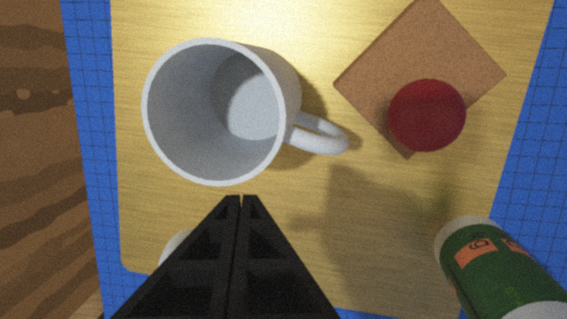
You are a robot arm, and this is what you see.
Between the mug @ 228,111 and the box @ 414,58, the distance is 137mm.
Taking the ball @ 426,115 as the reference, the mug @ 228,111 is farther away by 96mm.
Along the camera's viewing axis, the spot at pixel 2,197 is 596mm out.
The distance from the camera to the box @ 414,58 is 199mm.
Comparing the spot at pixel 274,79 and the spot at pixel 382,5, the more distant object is the spot at pixel 382,5.
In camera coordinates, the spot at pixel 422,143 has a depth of 177mm.
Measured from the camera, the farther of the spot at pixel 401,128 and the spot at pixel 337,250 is the spot at pixel 337,250.
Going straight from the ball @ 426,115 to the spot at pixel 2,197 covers 708mm.
